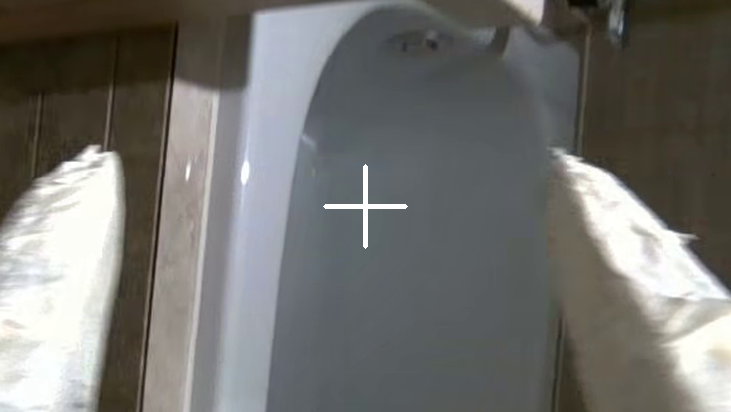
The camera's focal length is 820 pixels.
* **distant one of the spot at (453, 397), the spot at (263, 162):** spot at (453, 397)
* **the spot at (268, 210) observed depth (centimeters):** 60.8
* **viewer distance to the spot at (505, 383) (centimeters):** 112.9
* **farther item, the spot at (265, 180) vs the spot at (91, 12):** spot at (265, 180)
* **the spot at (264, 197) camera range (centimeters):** 60.3
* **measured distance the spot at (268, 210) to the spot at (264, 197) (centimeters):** 1.1
